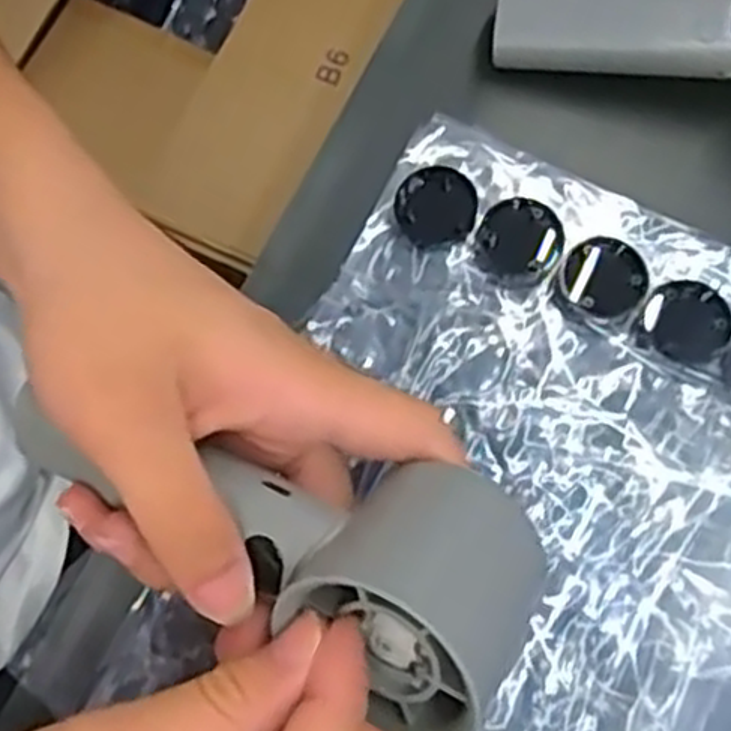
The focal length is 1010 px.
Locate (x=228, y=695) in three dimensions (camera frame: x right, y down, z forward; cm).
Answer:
(-3.4, 7.9, 25.3)

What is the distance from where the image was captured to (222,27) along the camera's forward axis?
956 millimetres

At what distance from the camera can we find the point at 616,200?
0.38 m

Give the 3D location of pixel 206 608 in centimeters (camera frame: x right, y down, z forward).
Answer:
(-4.3, 6.4, 27.4)

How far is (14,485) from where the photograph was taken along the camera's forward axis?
462mm

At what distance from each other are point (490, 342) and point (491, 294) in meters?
0.02

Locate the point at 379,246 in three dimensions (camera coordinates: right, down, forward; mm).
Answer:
(5, -45, 378)

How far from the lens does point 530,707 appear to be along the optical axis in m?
0.35

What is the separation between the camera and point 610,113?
1.358ft

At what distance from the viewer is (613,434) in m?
0.36

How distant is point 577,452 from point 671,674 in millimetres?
75

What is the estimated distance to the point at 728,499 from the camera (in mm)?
354

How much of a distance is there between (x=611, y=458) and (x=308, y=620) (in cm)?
14.0

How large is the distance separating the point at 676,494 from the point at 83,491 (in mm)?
197

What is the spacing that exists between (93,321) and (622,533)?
7.70 inches

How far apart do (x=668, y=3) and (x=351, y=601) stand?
0.25 m

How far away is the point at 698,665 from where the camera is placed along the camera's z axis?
0.35 m

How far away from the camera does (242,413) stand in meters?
0.27
